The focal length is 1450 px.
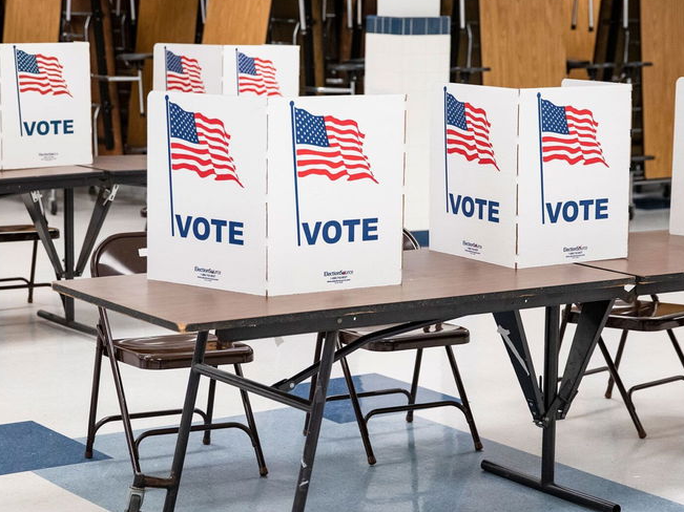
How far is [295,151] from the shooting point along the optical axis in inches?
153

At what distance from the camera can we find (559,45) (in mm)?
9891

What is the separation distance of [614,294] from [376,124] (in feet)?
2.93

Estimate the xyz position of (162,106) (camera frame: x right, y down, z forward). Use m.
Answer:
(-0.51, -0.42, 4.06)

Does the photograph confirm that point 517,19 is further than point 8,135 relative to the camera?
Yes

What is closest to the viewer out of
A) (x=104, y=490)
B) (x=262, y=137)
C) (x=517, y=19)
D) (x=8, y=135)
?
(x=262, y=137)

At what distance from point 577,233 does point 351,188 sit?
0.84 metres

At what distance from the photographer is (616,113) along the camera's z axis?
4.46m

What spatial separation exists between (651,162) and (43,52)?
526 centimetres

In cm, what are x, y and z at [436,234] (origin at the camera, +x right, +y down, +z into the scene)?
(30, -7, 465)

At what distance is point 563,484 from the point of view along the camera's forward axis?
470 centimetres

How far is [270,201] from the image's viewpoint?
385cm

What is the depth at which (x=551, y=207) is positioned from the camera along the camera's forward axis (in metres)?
4.36

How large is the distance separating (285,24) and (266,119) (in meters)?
6.12

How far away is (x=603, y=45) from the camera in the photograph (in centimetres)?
1021

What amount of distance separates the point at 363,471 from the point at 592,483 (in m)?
0.75

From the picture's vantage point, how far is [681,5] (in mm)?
10465

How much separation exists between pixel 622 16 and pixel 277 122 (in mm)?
6770

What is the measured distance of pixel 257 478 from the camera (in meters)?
4.69

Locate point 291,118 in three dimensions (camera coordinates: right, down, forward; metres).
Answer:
(-0.14, -0.37, 3.88)

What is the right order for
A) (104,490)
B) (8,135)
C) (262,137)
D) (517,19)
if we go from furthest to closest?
1. (517,19)
2. (8,135)
3. (104,490)
4. (262,137)

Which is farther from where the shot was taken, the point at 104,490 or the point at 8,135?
the point at 8,135
